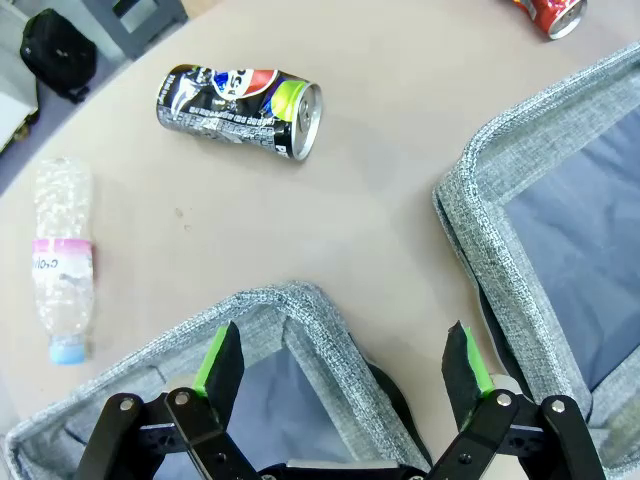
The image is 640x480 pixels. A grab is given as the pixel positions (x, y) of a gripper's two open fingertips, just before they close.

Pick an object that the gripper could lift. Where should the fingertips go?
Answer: [[212, 167], [261, 66]]

